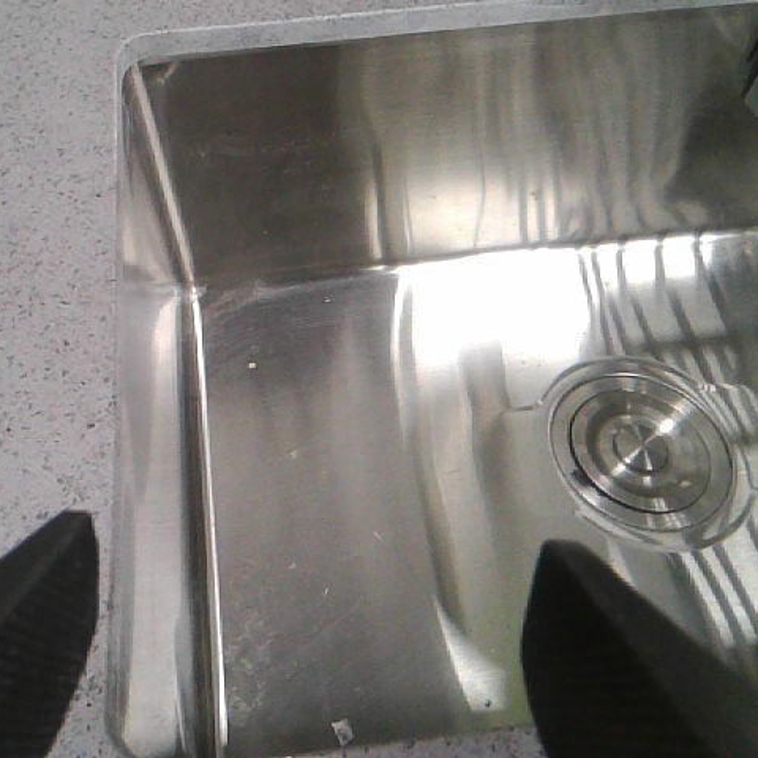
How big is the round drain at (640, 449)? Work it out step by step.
Actual size ≈ 11.3 cm
Opposite edges: (597, 372), (684, 528)
Apparent size = √((684 - 597)² + (528 - 372)²) = 179 px
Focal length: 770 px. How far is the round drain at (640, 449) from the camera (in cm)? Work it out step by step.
Depth = focal length × actual size / apparent size = 770 × 11.3 / 179 = 48.6 cm
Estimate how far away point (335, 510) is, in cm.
48.1
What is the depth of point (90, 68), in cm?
39.3
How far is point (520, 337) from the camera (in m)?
0.552
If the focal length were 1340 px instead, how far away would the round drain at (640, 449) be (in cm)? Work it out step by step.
Depth = focal length × actual size / apparent size = 1340 × 11.3 / 179 = 84.6 cm
